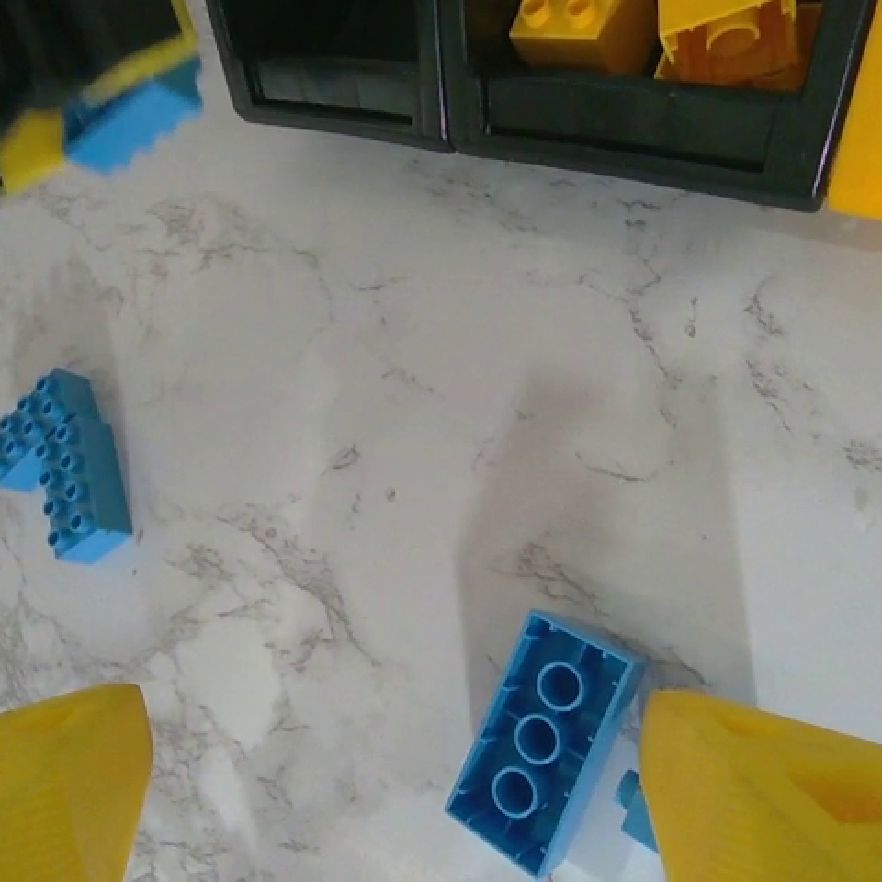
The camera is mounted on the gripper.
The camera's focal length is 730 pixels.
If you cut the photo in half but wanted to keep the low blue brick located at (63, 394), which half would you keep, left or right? Left
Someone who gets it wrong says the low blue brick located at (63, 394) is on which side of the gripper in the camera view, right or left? Right
